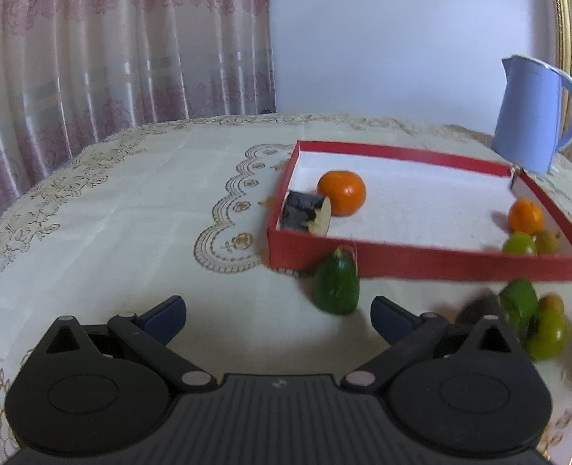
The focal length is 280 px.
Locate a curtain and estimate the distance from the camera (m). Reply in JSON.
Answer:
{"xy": [118, 67], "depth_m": 0.599}

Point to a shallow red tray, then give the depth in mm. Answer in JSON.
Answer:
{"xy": [418, 255], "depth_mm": 167}

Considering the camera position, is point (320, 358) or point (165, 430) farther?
point (320, 358)

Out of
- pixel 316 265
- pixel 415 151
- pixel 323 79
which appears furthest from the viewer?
pixel 323 79

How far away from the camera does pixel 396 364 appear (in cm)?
6.5

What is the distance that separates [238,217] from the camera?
25.5cm

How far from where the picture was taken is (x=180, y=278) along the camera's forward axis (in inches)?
7.53

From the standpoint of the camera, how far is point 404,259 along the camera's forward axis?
0.171 meters

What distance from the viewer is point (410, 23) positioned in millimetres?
782

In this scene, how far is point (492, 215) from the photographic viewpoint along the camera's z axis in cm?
25.0

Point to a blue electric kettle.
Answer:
(533, 112)

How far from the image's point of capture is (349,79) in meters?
1.039

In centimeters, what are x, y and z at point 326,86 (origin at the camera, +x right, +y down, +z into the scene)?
(17.9, -63.7, 110.1)

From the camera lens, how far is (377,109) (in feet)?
3.482

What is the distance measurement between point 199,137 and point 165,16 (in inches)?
23.48

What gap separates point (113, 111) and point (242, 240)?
734 mm

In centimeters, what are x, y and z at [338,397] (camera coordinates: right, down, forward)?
(1.2, 3.7, 5.4)

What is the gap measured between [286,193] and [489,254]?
168 millimetres

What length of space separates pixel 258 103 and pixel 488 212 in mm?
1202

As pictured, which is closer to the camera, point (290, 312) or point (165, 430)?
point (165, 430)
